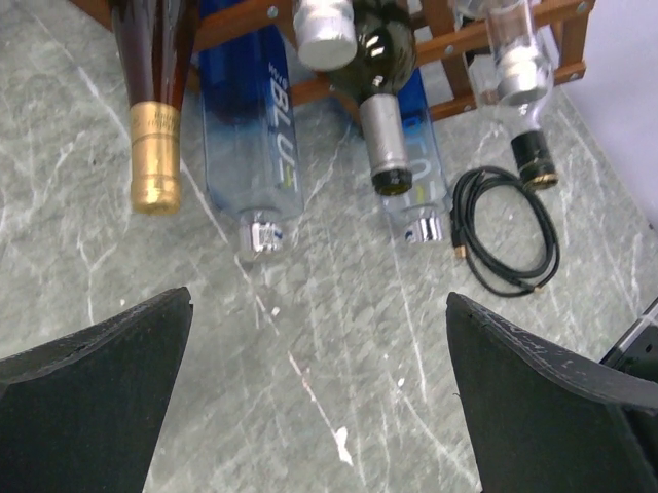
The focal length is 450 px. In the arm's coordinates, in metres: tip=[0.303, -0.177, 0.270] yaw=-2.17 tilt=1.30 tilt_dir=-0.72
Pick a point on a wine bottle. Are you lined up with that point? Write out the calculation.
Wine bottle: pixel (152, 23)
Spot straight below the gripper: (206, 376)
Error right in the image ≈ -0.078 m
Error up in the image ≈ 0.191 m
Image right, in the arm's axes = (cos(yaw), sin(yaw)) = (cos(-2.17), sin(-2.17)) = (-0.564, -0.826)
Image up, in the arm's axes = (-sin(yaw), cos(yaw)) = (0.826, -0.564)
Move = error right * image right + error up * image up = -0.078 * (-0.564, -0.826) + 0.191 * (0.826, -0.564) = (0.202, -0.043) m
New position = tip + move = (0.303, -0.177) + (0.202, -0.043) = (0.505, -0.220) m
Distance to move = sqrt(0.202^2 + (-0.043)^2) = 0.207 m
Lined up (within 0.02 m)? 0.207 >= 0.02, so no
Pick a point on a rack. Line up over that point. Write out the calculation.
Rack: pixel (449, 41)
Spot straight below the gripper: (206, 376)
Error right in the image ≈ 0.141 m
Error up in the image ≈ 0.257 m
Image right, in the arm's axes = (cos(yaw), sin(yaw)) = (cos(-2.17), sin(-2.17)) = (-0.564, -0.826)
Image up, in the arm's axes = (-sin(yaw), cos(yaw)) = (0.826, -0.564)
Move = error right * image right + error up * image up = 0.141 * (-0.564, -0.826) + 0.257 * (0.826, -0.564) = (0.133, -0.261) m
New position = tip + move = (0.303, -0.177) + (0.133, -0.261) = (0.436, -0.438) m
Distance to move = sqrt(0.133^2 + (-0.261)^2) = 0.293 m
Lined up before moving (within 0.02 m)? 0.293 >= 0.02, so no
